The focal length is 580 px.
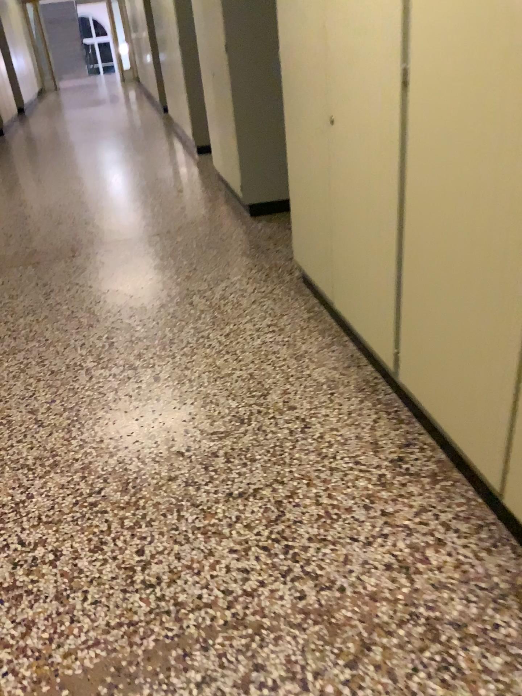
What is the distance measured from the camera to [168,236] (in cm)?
423

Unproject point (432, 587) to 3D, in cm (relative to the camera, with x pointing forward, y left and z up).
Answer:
(151, -45, -65)

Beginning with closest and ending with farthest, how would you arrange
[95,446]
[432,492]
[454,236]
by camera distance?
[454,236] < [432,492] < [95,446]

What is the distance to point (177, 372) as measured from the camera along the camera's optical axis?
2.59 meters

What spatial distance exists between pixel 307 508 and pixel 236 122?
3.13 m

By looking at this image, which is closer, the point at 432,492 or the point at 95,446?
the point at 432,492

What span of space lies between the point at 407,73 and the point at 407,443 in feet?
3.89

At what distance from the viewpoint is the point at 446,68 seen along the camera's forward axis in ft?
4.68

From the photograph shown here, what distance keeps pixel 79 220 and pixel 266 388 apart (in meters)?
3.04

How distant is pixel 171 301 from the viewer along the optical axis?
10.7 ft

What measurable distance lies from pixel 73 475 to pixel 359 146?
154cm

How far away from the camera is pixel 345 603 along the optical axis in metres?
1.50

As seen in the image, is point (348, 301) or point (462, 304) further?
point (348, 301)

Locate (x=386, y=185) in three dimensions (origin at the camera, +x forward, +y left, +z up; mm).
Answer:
(1932, -423, 521)

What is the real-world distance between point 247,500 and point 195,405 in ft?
1.95

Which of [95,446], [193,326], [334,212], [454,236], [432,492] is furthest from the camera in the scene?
[193,326]

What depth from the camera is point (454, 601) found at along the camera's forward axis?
58.0 inches

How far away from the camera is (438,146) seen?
1.55 metres

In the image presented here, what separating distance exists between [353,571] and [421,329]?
777 millimetres

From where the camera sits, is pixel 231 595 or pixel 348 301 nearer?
pixel 231 595

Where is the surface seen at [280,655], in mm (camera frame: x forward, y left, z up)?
(1396, -49, -761)

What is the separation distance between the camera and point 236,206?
462cm

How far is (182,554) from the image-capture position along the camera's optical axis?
1.70 meters
